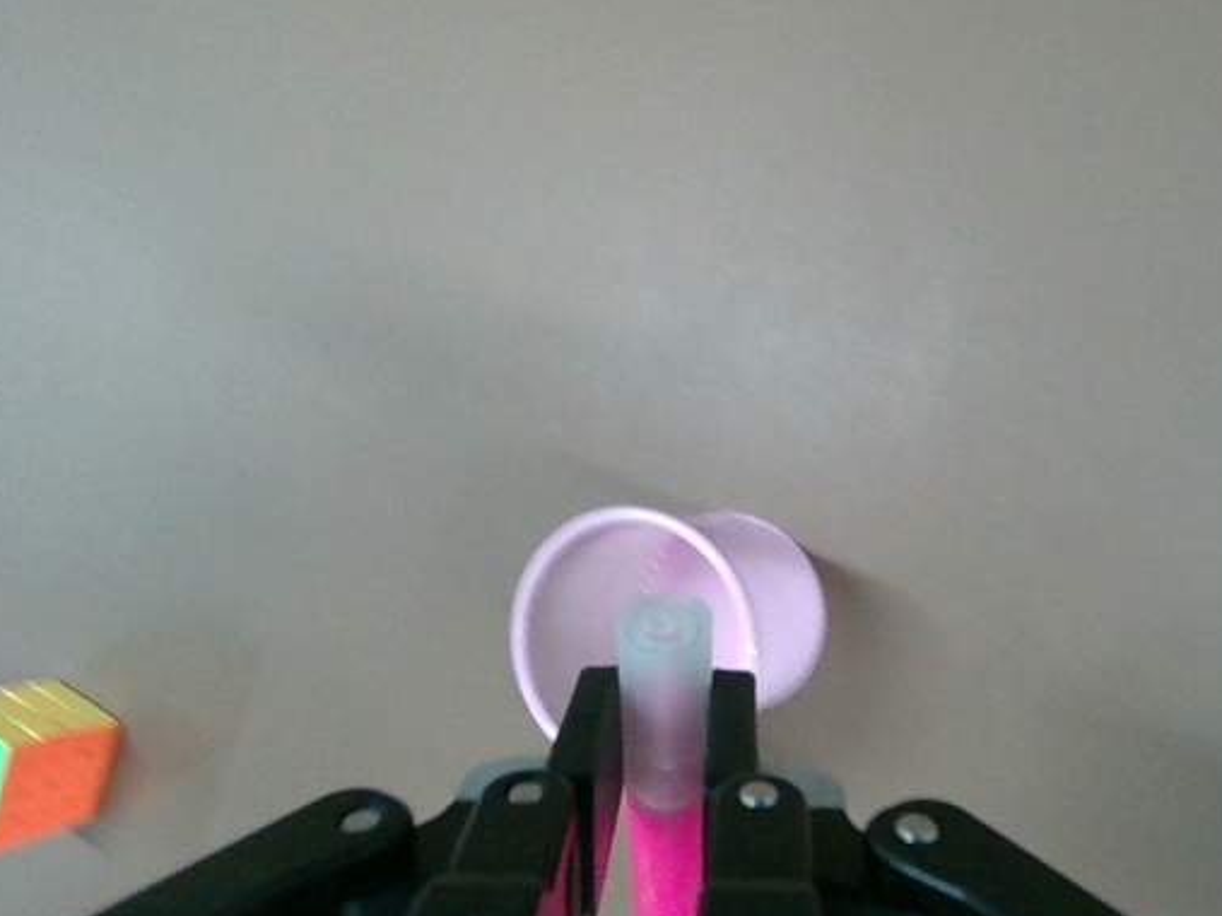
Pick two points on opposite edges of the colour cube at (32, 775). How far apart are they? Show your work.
Physical size ≈ 8.2 cm
Edge pixels: (32, 683), (32, 837)
Apparent size = 837 − 683 = 154 px
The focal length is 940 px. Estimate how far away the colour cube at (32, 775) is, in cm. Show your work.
Distance = focal length × physical size / apparent size = 940 × 8.2 / 154 = 50.1 cm
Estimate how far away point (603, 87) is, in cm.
43.5
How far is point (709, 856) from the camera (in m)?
0.104
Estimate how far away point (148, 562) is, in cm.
52.0
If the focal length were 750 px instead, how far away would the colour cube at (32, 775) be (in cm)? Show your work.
Distance = focal length × physical size / apparent size = 750 × 8.2 / 154 = 39.9 cm
